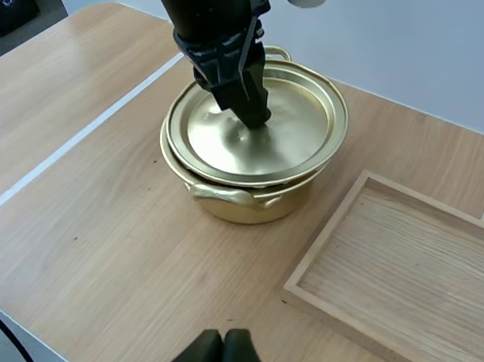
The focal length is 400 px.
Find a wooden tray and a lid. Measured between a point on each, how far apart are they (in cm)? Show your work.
Wooden tray: at (426, 285), depth: about 35.3 cm
Lid: at (304, 131), depth: about 36.8 cm
Offset across the image: about 17.6 cm
Depth offset = 36.8 - 35.3 = 1.5 cm
Straight-line distance = sqrt(offset across the image^2 + depth offset^2) = sqrt(17.6^2 + 1.5^2) = 17.7 cm
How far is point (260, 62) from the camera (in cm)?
31.0
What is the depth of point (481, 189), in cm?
42.5
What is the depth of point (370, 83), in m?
0.506
